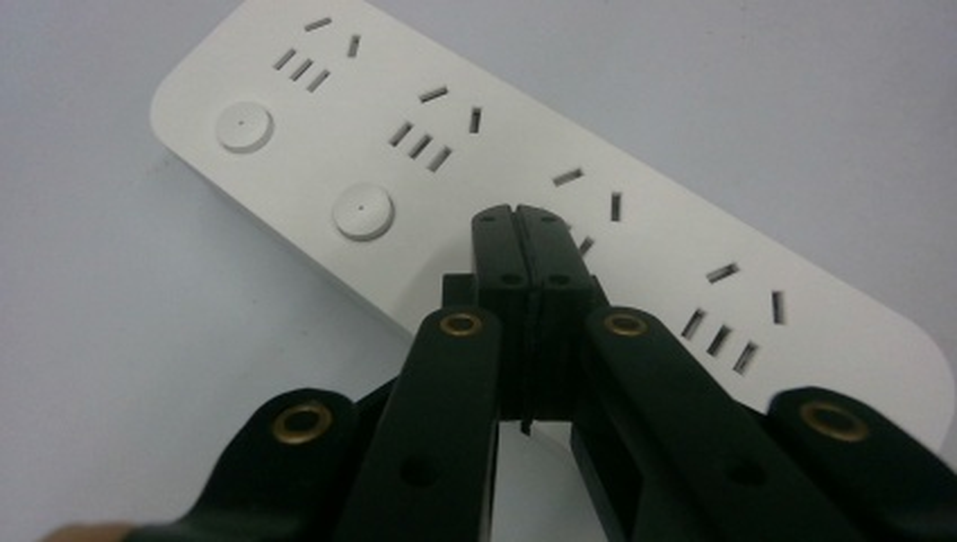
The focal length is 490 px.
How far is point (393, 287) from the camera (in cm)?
11.5
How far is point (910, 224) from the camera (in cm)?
14.3
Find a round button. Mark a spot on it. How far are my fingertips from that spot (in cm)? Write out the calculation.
Where the fingertips would meet: pixel (522, 280), depth ≈ 11.2 cm
Round button: pixel (244, 125), depth ≈ 12.8 cm
Forward = object depth - fingertip depth = 12.8 - 11.2 = 1.6 cm
Right of the fingertips ≈ -7.1 cm
Down from the fingertips ≈ -4.0 cm
Straight-line distance = √(forward² + right² + down²) = √(1.6² + (-7.1)² + (-4.0)²) = 8.3 cm
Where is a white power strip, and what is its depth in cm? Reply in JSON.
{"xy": [353, 132], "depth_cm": 12.7}
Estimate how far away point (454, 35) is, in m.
0.17
